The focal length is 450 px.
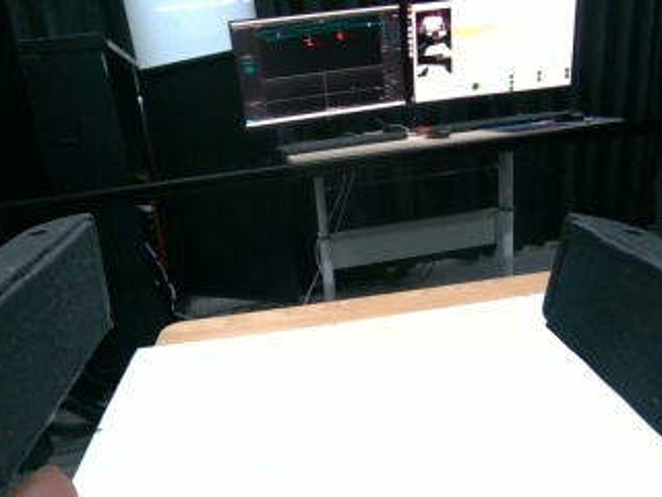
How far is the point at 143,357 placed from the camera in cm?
43.7

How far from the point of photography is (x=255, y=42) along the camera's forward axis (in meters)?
1.59

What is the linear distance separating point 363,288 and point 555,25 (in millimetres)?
1355

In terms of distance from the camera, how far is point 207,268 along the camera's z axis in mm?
2215

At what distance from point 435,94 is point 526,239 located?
3.961 feet

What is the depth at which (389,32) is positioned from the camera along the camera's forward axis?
5.572ft

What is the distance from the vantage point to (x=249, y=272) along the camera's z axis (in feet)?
7.16

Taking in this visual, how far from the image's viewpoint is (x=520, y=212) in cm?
256.1

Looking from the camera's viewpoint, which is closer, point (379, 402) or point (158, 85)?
point (379, 402)

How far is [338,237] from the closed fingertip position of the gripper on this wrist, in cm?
177.5

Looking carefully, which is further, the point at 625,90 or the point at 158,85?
the point at 625,90

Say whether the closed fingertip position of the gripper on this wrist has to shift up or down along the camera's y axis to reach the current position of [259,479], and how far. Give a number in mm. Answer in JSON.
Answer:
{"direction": "down", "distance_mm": 142}

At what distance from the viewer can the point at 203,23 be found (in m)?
2.06

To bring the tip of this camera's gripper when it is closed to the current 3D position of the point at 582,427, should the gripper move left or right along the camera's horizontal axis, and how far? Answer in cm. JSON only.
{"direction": "right", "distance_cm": 16.0}

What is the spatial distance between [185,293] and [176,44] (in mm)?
1210

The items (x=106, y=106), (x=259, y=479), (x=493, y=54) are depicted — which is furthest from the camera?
(x=493, y=54)

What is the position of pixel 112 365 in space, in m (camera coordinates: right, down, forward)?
(-0.759, 0.407, 1.495)

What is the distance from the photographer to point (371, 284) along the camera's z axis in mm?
2368

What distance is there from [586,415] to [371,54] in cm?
162.6

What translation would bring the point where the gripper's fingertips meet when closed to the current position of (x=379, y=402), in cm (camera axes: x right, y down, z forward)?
(3.6, 11.4, 23.0)

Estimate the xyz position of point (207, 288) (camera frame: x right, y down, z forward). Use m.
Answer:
(-0.631, 0.206, 2.251)

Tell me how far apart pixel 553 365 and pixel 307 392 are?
0.20 m

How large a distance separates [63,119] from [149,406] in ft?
4.26

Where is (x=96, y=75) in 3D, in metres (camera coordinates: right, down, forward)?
(-0.719, -0.530, 1.311)

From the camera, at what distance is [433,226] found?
1.93 m

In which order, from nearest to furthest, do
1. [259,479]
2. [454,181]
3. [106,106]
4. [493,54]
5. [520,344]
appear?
[259,479] < [520,344] < [106,106] < [493,54] < [454,181]

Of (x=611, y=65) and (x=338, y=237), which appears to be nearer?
(x=338, y=237)
